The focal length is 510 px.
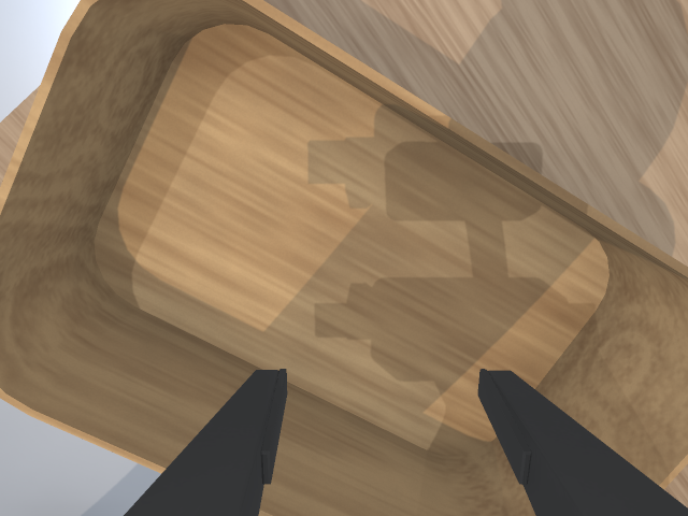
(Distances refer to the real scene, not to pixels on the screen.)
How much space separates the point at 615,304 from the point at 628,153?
6.7 cm

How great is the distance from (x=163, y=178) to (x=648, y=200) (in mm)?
214

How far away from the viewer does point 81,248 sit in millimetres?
214

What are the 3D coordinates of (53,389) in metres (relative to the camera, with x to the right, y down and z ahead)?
(-0.095, 0.043, 0.167)

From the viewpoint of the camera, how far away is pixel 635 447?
0.184 meters

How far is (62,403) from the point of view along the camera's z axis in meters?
0.164

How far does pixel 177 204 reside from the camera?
0.222 m

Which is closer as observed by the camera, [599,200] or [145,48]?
[145,48]

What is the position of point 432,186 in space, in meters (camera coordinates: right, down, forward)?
(0.039, -0.031, 0.222)

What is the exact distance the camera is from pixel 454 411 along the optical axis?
25.5cm

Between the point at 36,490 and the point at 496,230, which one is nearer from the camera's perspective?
the point at 496,230

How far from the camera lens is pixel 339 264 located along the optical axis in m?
0.231

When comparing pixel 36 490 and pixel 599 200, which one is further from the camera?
pixel 36 490

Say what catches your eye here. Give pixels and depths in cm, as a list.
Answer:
- bin (313, 263): 23.1 cm

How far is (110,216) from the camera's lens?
222mm

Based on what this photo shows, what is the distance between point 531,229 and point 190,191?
15.1cm

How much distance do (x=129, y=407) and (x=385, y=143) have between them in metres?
0.142

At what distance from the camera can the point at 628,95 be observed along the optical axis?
0.215 metres
